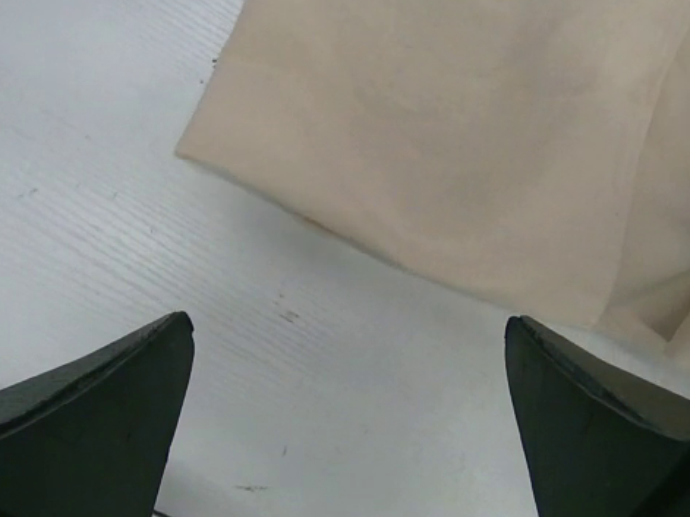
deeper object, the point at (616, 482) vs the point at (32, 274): point at (32, 274)
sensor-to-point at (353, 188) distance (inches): 12
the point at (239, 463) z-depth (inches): 13
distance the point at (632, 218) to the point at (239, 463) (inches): 10
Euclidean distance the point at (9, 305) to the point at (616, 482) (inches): 12
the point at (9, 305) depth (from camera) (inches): 12
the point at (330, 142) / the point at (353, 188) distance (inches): 1
